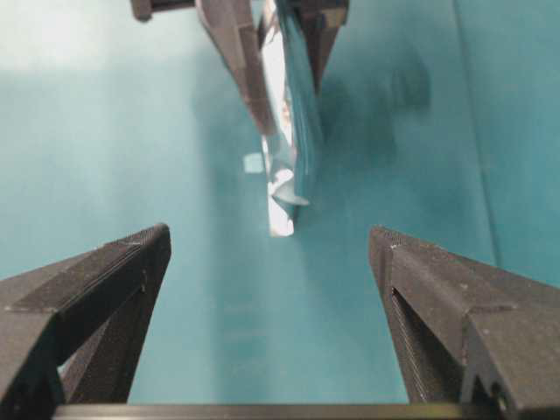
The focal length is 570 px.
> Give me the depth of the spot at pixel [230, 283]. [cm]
37.4cm.
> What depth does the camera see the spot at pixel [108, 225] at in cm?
37.8cm.
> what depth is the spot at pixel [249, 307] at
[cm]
37.2cm.
